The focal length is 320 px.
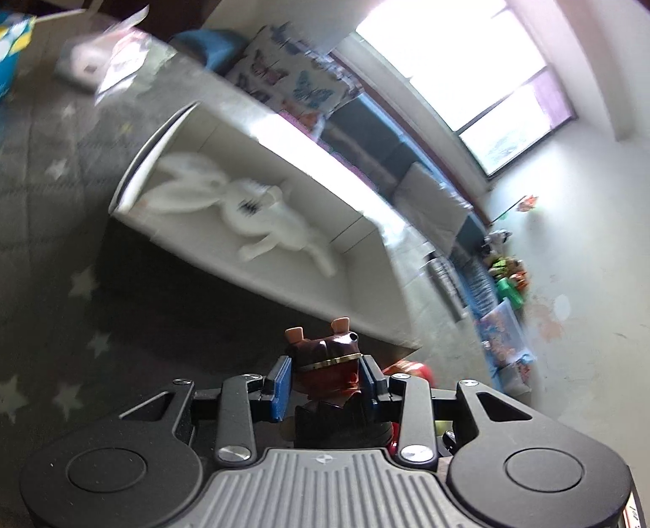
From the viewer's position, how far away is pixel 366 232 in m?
0.414

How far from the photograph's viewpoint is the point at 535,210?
223.1 cm

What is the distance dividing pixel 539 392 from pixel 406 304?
194.1cm

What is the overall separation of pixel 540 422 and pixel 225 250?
0.267 metres

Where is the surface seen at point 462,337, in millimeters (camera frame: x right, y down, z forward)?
(300, 156, 626)

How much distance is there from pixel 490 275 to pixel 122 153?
7.954 ft

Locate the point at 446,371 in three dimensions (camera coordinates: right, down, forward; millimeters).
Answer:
(203, 177, 473)

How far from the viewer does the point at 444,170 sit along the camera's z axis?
2.386 meters

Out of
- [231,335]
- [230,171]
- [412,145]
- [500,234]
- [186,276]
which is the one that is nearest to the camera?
[186,276]

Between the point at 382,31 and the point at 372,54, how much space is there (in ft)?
0.940

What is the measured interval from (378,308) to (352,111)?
5.606 ft

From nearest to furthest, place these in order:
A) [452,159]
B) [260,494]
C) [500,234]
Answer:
[260,494], [500,234], [452,159]

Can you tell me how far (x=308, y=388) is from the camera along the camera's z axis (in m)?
0.146

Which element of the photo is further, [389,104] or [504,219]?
[504,219]

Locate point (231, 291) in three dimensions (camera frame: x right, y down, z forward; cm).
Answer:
(-5.8, 1.7, 18.9)

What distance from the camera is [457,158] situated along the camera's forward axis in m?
2.603

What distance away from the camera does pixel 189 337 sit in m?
0.209

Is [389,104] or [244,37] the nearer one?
[244,37]

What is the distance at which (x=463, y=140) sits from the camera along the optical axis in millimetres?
2615

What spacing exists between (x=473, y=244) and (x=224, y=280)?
2481 mm

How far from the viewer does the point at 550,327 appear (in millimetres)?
1712

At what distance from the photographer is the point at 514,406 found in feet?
0.238

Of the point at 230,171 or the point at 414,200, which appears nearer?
the point at 230,171
